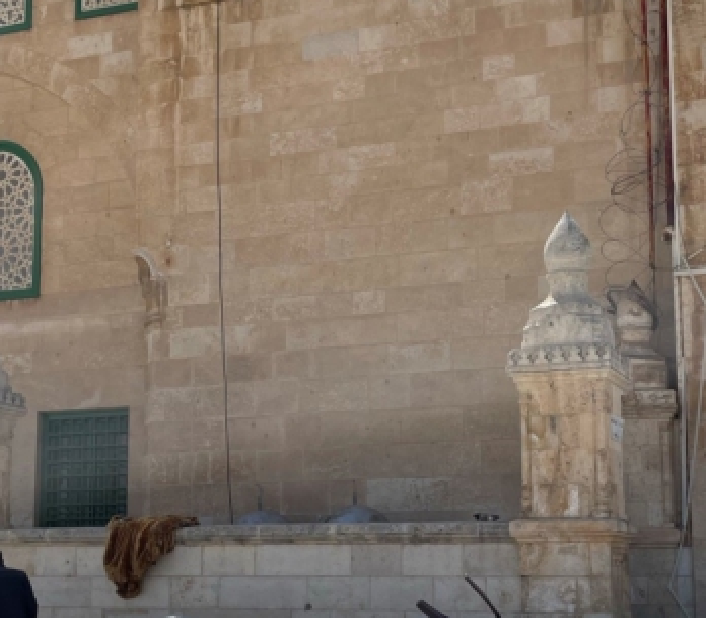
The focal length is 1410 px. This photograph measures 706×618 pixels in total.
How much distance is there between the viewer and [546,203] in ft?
41.2

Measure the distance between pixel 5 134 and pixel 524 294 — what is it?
6452 mm

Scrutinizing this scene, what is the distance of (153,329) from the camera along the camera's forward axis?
13896mm

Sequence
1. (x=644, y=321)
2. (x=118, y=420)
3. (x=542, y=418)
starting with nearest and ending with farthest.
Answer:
(x=542, y=418)
(x=644, y=321)
(x=118, y=420)

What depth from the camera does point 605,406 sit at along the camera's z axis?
9387mm

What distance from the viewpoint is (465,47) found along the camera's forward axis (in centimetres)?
1308

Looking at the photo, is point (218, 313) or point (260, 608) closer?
point (260, 608)

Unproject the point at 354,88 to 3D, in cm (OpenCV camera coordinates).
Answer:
(1, -211, 1346)

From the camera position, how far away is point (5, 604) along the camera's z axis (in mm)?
10096

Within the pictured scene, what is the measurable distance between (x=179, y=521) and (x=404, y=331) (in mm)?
3133

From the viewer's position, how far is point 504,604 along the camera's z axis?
939 cm

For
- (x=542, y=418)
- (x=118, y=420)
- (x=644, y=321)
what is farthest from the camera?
(x=118, y=420)

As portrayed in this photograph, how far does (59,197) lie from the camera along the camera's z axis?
15100mm

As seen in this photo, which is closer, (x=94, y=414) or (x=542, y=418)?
(x=542, y=418)

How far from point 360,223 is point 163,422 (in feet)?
8.92

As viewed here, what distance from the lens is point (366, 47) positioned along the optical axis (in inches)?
530

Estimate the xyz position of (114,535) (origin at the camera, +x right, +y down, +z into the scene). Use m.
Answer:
(-1.81, 1.73, 10.72)

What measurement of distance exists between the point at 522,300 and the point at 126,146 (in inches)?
185

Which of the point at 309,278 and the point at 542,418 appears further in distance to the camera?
the point at 309,278

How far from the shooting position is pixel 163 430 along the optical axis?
44.7ft

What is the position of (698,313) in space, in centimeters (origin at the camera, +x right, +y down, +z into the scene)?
(279, 3, 1136)

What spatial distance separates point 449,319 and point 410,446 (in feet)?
3.96

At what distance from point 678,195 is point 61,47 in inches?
279
